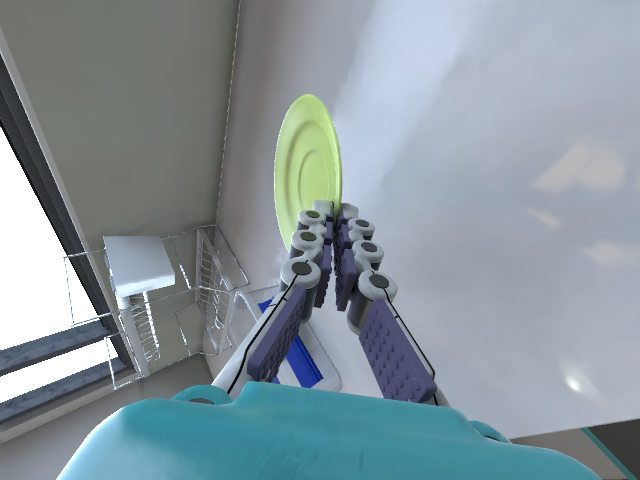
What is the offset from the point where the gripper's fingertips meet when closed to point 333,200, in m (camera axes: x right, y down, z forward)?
(0.002, -0.021, 0.023)

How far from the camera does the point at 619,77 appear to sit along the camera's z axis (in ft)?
0.481

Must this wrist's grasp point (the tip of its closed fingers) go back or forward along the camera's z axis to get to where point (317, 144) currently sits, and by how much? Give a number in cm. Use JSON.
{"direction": "forward", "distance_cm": 3.8}

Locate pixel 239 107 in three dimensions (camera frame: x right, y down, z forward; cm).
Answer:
(-16.4, -26.9, 50.6)

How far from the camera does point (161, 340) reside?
1122 mm

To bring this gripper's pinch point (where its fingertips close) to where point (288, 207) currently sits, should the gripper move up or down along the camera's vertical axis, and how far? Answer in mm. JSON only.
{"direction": "up", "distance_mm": 26}

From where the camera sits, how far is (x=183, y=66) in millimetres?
446

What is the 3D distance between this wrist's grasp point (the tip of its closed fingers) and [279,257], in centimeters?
37.6

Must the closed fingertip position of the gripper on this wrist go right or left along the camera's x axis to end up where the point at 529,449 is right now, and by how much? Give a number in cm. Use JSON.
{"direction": "right", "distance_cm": 2.8}

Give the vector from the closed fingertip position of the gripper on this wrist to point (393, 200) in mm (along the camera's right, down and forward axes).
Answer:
(75, -38, 131)

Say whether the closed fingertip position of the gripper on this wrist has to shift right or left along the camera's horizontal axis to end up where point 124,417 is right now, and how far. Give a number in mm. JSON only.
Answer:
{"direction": "left", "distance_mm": 36}

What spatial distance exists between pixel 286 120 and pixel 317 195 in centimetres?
7.2

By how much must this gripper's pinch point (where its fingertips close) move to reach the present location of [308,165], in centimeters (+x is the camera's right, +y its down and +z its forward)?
(-1.8, -5.6, 6.0)

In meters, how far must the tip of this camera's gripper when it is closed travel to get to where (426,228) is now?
0.149

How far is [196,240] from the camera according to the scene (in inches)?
30.84

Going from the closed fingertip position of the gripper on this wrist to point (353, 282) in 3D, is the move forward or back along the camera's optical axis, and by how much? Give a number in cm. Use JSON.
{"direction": "back", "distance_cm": 5.0}

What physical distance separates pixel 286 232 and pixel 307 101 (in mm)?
114

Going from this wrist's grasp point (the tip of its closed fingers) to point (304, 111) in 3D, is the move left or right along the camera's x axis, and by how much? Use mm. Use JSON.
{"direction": "left", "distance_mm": 19}

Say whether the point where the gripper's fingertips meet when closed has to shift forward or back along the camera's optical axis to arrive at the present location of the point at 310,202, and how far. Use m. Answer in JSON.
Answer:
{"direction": "forward", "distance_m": 0.063}

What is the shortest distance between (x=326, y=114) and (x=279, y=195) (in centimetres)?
11.5
